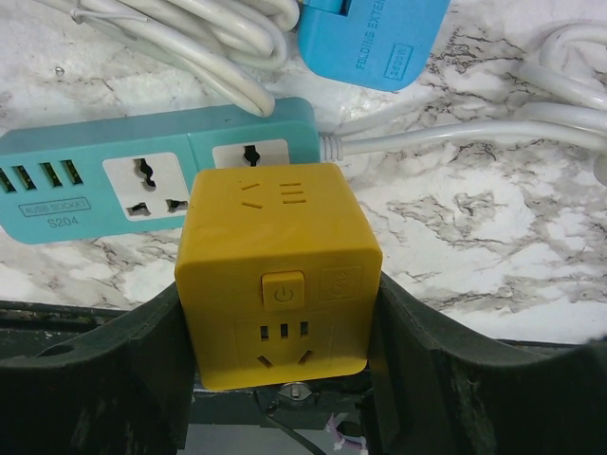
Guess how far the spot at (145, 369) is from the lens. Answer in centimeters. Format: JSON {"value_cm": 8.4}
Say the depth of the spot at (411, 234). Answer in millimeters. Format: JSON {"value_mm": 241}
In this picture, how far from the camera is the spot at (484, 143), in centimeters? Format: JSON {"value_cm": 20.6}
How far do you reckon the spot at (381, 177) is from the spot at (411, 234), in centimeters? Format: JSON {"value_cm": 4.9}
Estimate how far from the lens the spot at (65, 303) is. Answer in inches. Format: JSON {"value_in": 10.1}
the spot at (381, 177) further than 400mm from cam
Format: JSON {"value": false}
